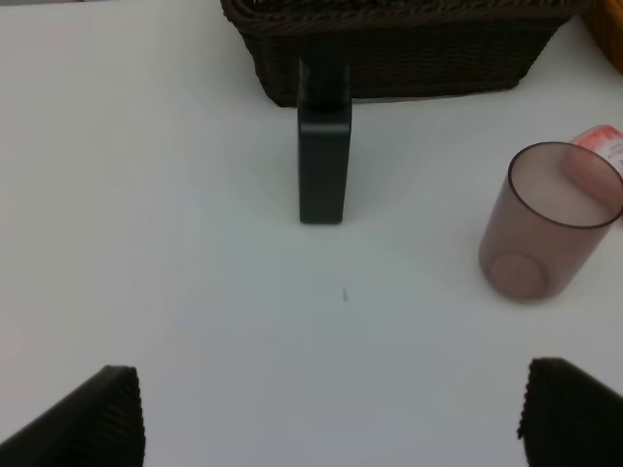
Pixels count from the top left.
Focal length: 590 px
Compared to the dark brown basket at (409, 49), which way vertically is the mauve cup at (545, 230) in the image, down or up? -> down
In the wrist camera image, does the dark green pump bottle at (324, 161) need to be moved right or left to be at the mauve cup at (545, 230)? -> right
Which lateral direction decreases the gripper's distance from the dark brown basket at (409, 49)? -> right
relative to the dark green pump bottle at (324, 161), is the dark brown basket at (409, 49) down or up in the photo -> up
